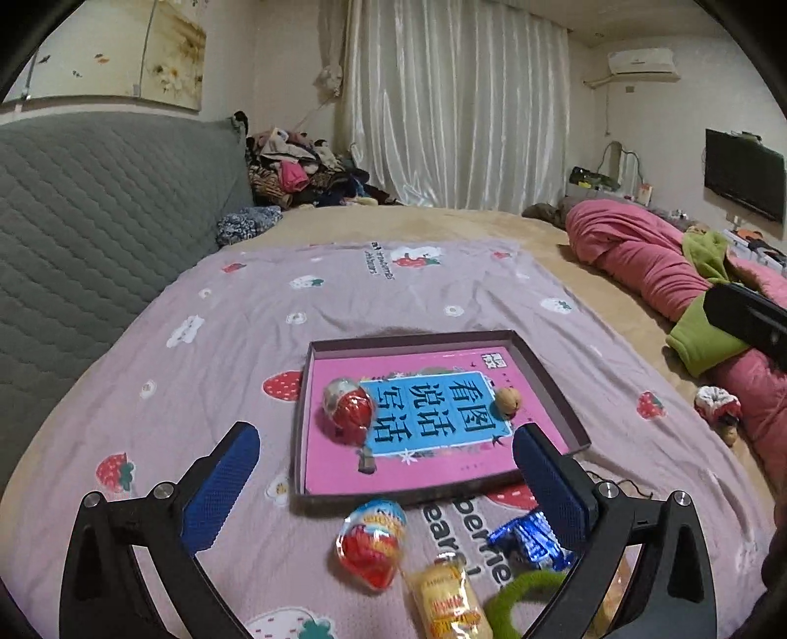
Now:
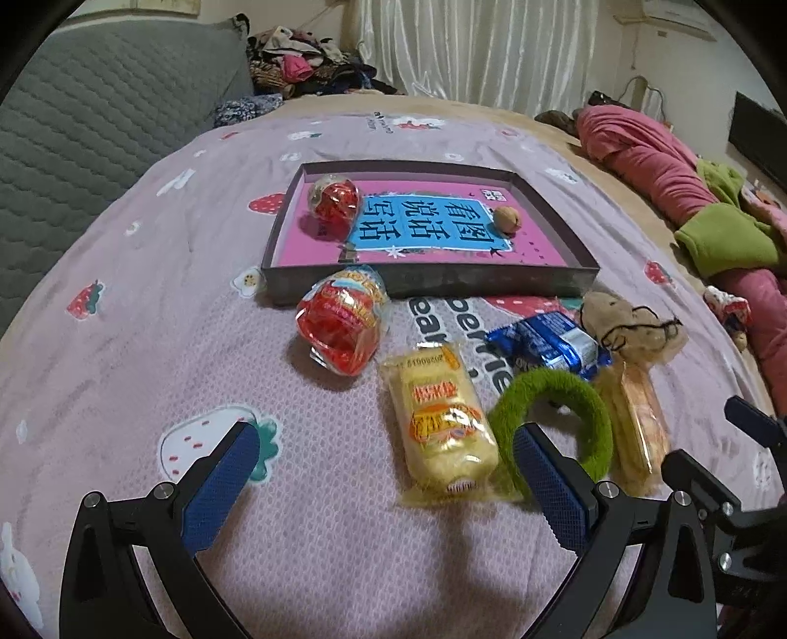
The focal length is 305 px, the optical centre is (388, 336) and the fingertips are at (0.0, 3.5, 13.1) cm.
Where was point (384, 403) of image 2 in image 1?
[409, 602]
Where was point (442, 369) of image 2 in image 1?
[452, 585]
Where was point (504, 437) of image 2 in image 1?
[498, 627]
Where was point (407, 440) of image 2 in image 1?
[428, 633]
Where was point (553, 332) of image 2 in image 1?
[542, 531]
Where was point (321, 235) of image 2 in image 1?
[339, 436]
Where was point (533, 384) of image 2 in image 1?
[520, 589]
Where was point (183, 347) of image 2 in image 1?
[235, 560]
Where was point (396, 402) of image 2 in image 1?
[419, 607]
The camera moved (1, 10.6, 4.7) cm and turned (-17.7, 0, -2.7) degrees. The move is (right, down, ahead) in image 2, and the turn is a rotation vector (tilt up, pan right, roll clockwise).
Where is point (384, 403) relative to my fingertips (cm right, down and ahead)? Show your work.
Match in image 1: (409, 602)
Lens distortion: too large to triangulate
Depth ≈ 17.4 cm
Right of the camera = (x - centre x) × depth / focal length = (384 - 388) × 17.4 / 305 = -0.2 cm
Down from the camera = (y - centre y) × depth / focal length = (403 - 336) × 17.4 / 305 = 3.8 cm
From the fingertips = (right, down, depth) - fingertips = (-0.2, 3.8, 17.4) - (0.0, 3.5, 13.1) = (-0.2, 0.3, 4.3) cm
Between the fingers? no
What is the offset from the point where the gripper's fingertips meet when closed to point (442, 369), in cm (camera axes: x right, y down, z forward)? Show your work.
Match in image 1: (452, 585)
Lens distortion: too large to triangulate
Depth ≈ 15.9 cm
Right of the camera = (x - centre x) × depth / focal length = (442 - 388) × 15.9 / 305 = 2.8 cm
Down from the camera = (y - centre y) × depth / focal length = (369 - 336) × 15.9 / 305 = 1.7 cm
From the fingertips = (right, down, depth) - fingertips = (2.8, 1.7, 15.9) - (0.0, 3.5, 13.1) = (2.8, -1.8, 2.8) cm
Between the fingers? no
